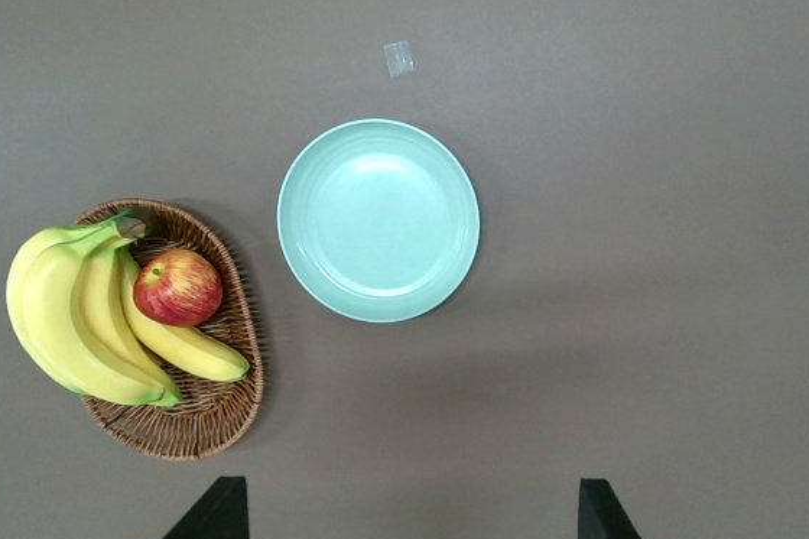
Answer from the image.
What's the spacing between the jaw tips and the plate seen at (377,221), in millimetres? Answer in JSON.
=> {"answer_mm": 419}
